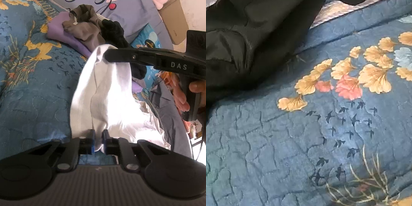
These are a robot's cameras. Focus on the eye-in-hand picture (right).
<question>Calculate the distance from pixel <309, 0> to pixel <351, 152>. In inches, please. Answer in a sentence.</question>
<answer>Pixel <351, 152> lies at a distance from pixel <309, 0> of about 12.5 in.</answer>
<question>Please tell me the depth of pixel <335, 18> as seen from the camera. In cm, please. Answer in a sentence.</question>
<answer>Relative to the camera, pixel <335, 18> sits at a depth of 50.7 cm.</answer>
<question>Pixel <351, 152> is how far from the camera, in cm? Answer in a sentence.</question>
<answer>The range from the camera to pixel <351, 152> is 31.4 cm.</answer>
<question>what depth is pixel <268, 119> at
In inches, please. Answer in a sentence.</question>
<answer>The distance between the lens and pixel <268, 119> is 14.9 in.</answer>
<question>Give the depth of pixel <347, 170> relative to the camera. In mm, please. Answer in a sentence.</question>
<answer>Pixel <347, 170> has a depth from the camera of 309 mm.</answer>
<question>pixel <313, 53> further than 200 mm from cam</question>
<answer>yes</answer>
